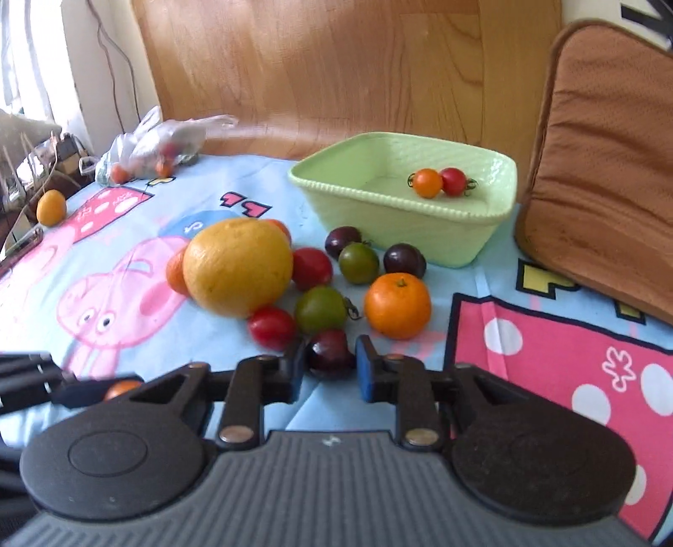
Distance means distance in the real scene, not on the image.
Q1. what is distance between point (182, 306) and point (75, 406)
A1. 108mm

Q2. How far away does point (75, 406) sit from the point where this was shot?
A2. 125mm

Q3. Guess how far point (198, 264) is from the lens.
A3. 162mm

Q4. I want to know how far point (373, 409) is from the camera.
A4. 138mm

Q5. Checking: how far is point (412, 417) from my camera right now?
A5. 63mm

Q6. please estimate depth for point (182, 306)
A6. 209mm

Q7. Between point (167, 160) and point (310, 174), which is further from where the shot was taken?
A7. point (167, 160)

